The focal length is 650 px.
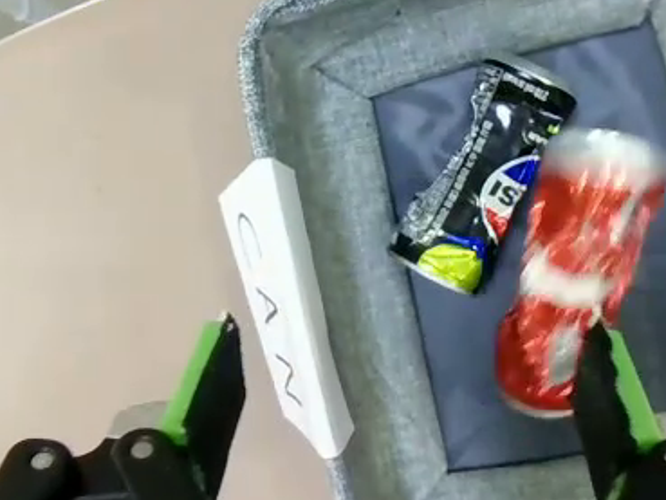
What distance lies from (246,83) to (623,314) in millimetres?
220

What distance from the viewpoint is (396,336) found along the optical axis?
343 mm

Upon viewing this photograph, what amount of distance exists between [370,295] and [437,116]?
101mm

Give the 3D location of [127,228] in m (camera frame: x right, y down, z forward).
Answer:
(-0.131, -0.012, 0.405)

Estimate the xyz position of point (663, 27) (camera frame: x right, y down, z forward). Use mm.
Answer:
(170, -112, 294)

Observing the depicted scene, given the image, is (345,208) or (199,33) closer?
(345,208)

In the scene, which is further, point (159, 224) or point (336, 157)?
point (159, 224)

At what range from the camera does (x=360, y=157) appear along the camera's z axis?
34.4cm

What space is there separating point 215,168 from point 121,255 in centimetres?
8.6

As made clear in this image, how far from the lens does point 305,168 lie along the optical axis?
1.033 feet

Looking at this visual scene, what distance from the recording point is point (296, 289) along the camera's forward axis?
26.6 cm

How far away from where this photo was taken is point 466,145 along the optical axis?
11.72 inches

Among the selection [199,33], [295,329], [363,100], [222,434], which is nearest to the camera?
[222,434]

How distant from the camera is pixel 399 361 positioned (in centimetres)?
34.2

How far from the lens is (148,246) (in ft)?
1.313

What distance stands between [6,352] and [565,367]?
1.254 feet

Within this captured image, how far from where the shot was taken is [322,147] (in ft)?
1.105

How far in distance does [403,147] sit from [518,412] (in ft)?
0.510

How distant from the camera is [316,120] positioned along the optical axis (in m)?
0.336

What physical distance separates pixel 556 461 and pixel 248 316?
192mm

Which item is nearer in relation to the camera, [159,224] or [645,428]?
[645,428]

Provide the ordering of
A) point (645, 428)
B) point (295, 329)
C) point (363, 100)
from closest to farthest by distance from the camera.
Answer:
point (645, 428)
point (295, 329)
point (363, 100)

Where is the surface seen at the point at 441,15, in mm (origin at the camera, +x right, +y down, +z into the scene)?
(54, -117, 309)
